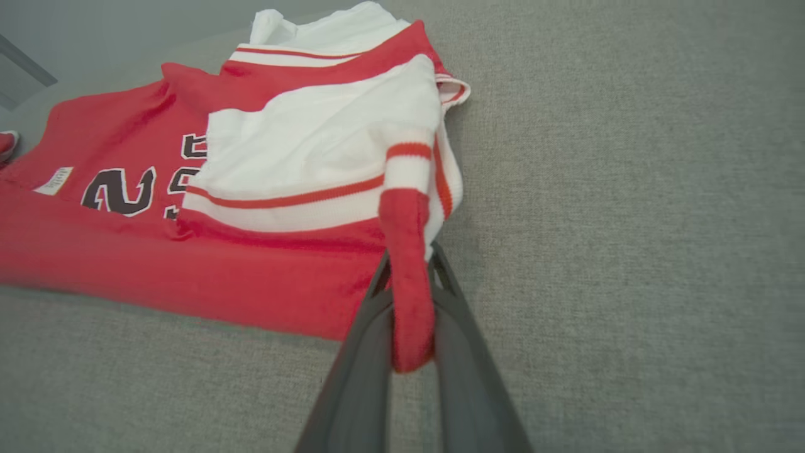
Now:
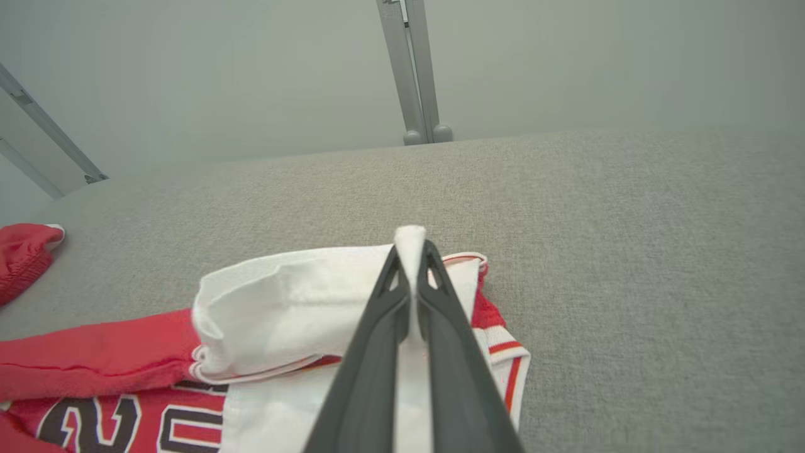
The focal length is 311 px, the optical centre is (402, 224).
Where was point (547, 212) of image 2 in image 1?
[531, 48]
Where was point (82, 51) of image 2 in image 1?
out of view
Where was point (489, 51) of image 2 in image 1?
out of view
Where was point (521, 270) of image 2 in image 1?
[495, 109]
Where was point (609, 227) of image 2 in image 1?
[598, 58]
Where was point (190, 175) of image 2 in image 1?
[140, 57]
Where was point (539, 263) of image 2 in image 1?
[517, 100]
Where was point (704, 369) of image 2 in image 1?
[680, 188]
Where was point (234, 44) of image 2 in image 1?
out of view
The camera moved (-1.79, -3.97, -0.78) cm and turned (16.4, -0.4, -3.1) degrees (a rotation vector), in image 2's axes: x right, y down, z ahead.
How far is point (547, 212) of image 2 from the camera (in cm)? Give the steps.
In image 1: (531, 48)
Lens distortion: small
Corrected for the turn = (531, 48) rotated by (-16.4, 0.4, 3.1) degrees = (526, 157)
Parallax in y = 157 − 212 = -55 px
Pixels from centre = 157 − 224 = -67 px
Depth = (focal length × move down − pixels from centre × move ahead) / parallax = (311 × (-3.97) − (-67) × (-0.78)) / (-55) = (-1234.67 − 52.26) / (-55) = -1286.93 / (-55) = 23.4 cm
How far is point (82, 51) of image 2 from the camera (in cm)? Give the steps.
In image 1: out of view, so can't triangulate
Depth ≈ 60.4 cm
